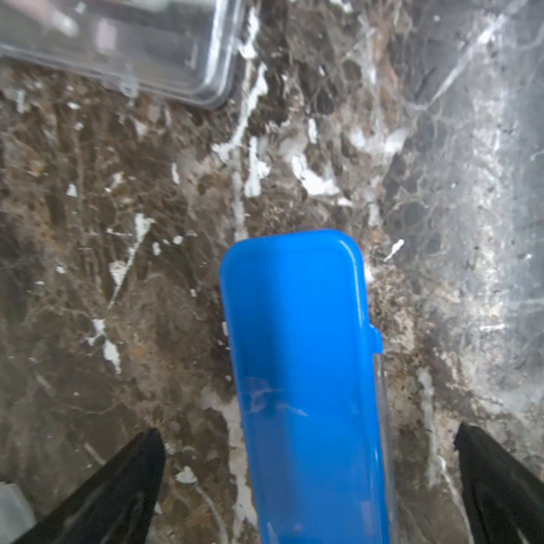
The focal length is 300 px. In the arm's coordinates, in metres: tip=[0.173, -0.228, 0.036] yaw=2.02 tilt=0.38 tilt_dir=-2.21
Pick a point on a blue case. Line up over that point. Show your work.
Blue case: at (303, 376)
Where the gripper would land: (315, 427)
Offset right in the picture ≈ -0.004 m
Offset up in the picture ≈ 0.017 m
Picture right, in the arm's axes = (cos(yaw), sin(yaw)) = (cos(2.02), sin(2.02)) = (-0.434, 0.901)
Picture up, in the arm's axes = (-sin(yaw), cos(yaw)) = (-0.901, -0.434)
Move = offset right · picture right + offset up · picture up = -0.004 · (-0.434, 0.901) + 0.017 · (-0.901, -0.434) = (-0.014, -0.011) m
Goal = tip + move = (0.173, -0.228) + (-0.014, -0.011) = (0.159, -0.239) m
Length of the move = √((-0.014)² + (-0.011)²) = 0.018 m
Lined up before moving (within 0.02 m)? 0.018 < 0.02, so yes
